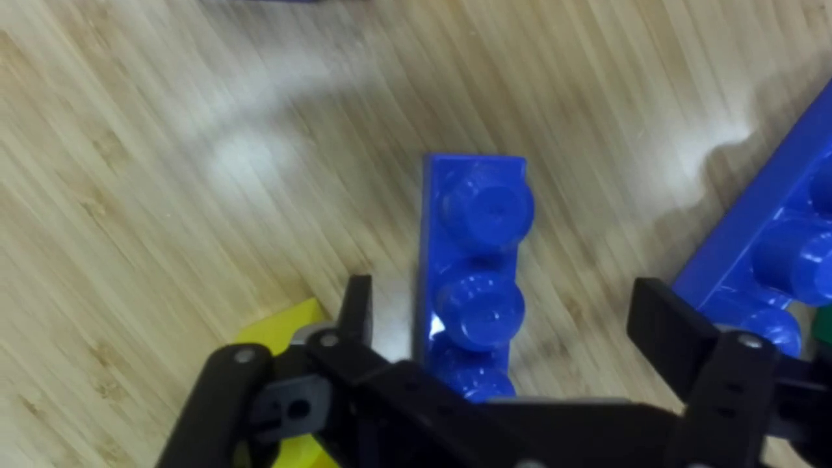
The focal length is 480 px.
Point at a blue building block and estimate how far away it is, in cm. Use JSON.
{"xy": [478, 202], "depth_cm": 13.5}
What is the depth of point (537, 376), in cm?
19.1
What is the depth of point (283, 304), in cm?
17.0
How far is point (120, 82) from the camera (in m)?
0.15
